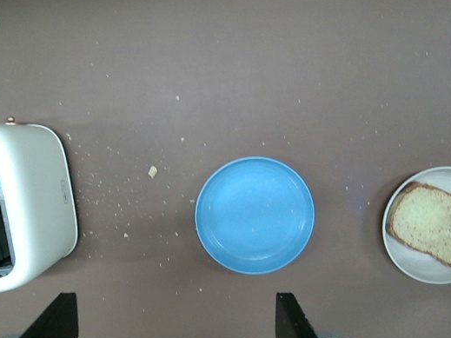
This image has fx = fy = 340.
1. Suppose the arm on whichever side of the frame is closer handles the toaster. Is that the left-side arm?
yes
2. Would the right arm have the shorter reach to the toaster, if arms stood at the photo's left and right edges?
no
